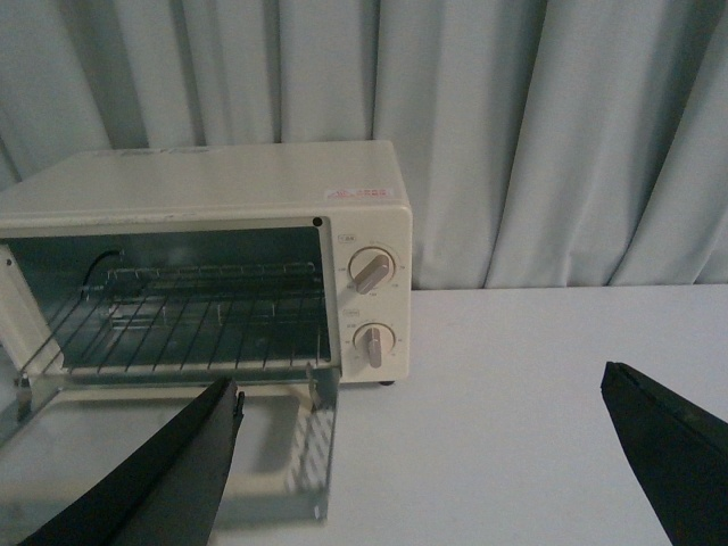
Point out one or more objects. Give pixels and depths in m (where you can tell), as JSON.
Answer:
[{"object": "open door", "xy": [160, 449], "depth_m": 0.075}, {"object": "oven", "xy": [206, 183]}]

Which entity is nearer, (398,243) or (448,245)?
(398,243)

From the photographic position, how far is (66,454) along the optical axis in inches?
14.26

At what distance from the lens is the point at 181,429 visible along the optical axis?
0.262 feet

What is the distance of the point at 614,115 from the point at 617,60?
5.4cm

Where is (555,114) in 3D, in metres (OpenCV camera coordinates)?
(0.193, -0.166, 0.454)

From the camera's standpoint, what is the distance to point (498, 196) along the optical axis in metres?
0.523

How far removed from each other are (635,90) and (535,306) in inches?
10.10

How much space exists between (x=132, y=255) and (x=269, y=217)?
251 millimetres

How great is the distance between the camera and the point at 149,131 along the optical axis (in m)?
0.471

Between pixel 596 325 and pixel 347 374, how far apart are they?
315 mm

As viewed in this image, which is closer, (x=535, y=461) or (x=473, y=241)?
(x=535, y=461)

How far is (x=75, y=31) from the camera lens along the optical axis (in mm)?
435

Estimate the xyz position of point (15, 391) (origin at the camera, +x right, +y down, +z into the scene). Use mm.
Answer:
(-317, 103, 407)

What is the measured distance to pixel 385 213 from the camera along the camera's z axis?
0.321 metres

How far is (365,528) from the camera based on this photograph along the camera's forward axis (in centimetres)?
31.6

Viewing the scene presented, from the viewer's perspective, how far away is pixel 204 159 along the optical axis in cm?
44.2

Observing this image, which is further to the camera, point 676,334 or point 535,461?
point 676,334
